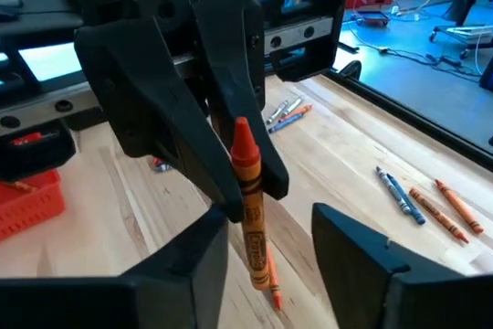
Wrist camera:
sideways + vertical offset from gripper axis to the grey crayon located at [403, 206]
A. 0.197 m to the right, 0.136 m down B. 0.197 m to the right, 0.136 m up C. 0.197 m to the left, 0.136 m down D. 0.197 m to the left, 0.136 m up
A
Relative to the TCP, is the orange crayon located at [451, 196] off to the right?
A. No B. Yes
B
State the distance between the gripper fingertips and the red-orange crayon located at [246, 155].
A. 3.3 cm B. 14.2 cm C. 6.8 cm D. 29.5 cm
A
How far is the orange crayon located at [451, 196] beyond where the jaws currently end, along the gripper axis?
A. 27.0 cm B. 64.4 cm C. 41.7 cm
A
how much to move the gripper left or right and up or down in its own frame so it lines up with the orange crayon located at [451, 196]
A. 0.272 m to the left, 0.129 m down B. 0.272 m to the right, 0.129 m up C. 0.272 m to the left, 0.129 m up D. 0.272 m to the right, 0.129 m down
D
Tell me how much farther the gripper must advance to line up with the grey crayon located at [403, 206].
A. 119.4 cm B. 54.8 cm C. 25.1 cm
C
